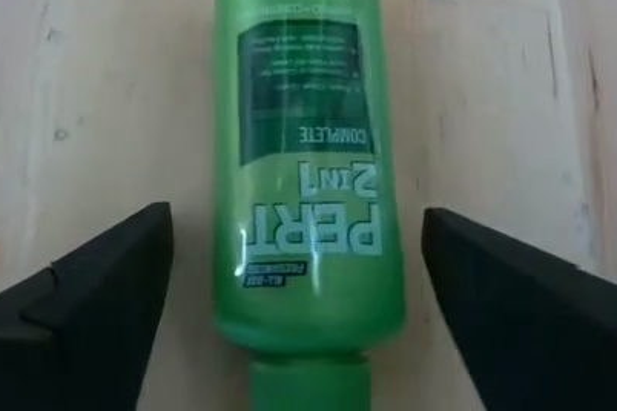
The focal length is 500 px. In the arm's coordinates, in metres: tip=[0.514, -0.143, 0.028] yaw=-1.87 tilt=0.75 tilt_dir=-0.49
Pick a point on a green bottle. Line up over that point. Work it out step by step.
Green bottle: pixel (309, 167)
Where the gripper would land: (299, 226)
Gap right in the picture: about -0.004 m
Gap up in the picture: about 0.006 m
Picture right, in the arm's axes = (cos(yaw), sin(yaw)) = (cos(-1.87), sin(-1.87)) = (-0.295, -0.956)
Picture up, in the arm's axes = (-sin(yaw), cos(yaw)) = (0.956, -0.295)
Move = gap right * picture right + gap up * picture up = -0.004 * (-0.295, -0.956) + 0.006 * (0.956, -0.295) = (0.007, 0.002) m
Target = tip + move = (0.514, -0.143) + (0.007, 0.002) = (0.521, -0.141) m
Distance to move = sqrt(0.007^2 + 0.002^2) = 0.007 m
Lined up before moving (within 0.02 m)? 0.007 < 0.02, so yes
